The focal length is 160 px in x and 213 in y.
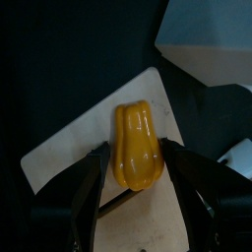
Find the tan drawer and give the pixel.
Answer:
(69,157)

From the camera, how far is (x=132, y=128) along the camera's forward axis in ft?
0.45

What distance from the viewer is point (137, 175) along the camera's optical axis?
132 millimetres

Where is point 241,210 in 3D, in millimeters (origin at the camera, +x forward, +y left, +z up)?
(70, -53, -29)

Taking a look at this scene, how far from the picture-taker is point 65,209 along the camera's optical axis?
7.1 centimetres

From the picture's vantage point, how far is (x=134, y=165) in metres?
0.13

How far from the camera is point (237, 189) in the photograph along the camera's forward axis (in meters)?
0.07

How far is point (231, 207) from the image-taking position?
7.0cm

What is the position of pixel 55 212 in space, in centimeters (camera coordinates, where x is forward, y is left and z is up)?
(7.0, 3.3, -2.9)

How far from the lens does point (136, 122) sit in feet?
0.45

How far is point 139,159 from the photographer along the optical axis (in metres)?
0.13
